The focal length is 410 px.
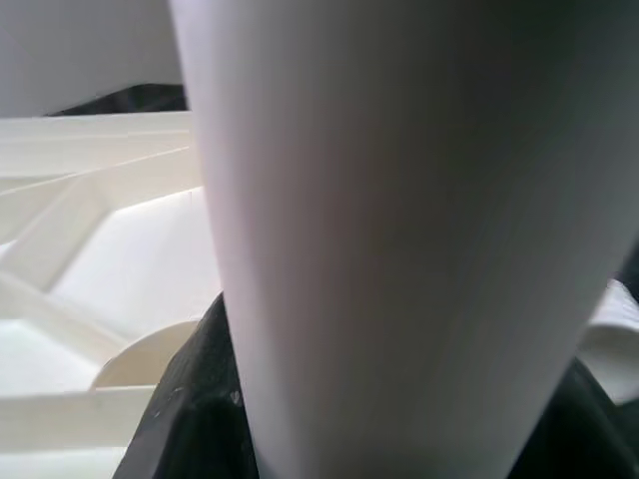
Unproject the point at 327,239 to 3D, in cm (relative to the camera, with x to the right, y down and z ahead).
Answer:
(0.1, 0.1, 4.9)

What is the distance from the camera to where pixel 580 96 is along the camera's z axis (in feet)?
0.136

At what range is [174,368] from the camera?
0.204ft

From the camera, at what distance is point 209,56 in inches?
1.84

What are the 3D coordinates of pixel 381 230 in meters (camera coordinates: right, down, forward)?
(0.007, -0.001, 0.047)

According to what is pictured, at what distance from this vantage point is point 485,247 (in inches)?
1.89

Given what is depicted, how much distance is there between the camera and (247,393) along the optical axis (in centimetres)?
6.1

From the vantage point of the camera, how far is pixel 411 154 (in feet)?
0.142

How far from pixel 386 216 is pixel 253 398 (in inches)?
1.37

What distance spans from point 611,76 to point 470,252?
23mm

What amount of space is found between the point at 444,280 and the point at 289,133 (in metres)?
0.026

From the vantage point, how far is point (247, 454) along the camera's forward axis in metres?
0.062

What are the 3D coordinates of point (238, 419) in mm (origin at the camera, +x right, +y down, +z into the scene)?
(-12, 28, 60)

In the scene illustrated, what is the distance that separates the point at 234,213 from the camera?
0.055m

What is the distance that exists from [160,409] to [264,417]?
1.5cm

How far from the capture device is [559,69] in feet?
0.132
